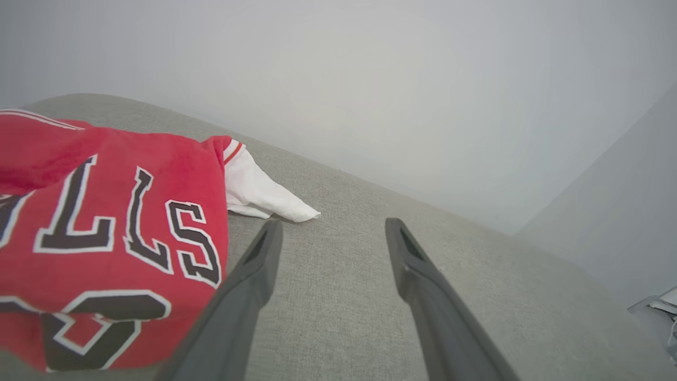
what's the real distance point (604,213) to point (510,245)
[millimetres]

625 millimetres.

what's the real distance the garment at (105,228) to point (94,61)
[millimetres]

569 millimetres.

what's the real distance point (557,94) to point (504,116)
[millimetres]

111 millimetres.

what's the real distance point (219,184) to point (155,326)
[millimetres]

111 millimetres.

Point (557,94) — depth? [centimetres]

53.5 centimetres.

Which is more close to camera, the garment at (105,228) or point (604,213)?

The garment at (105,228).

